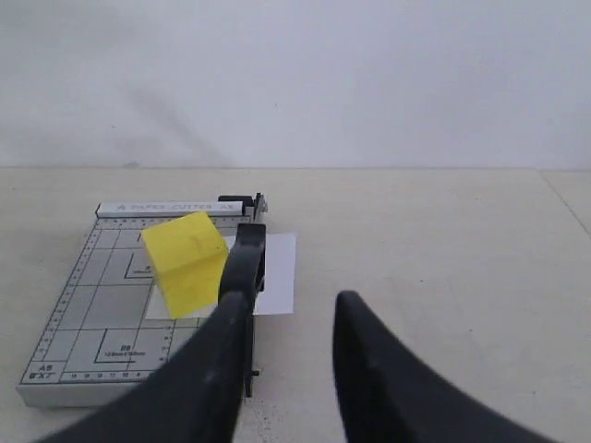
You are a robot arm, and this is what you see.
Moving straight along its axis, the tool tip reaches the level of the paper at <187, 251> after 24.5 cm.
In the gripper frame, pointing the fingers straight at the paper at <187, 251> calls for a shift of 8.6 cm left and 10.1 cm down.
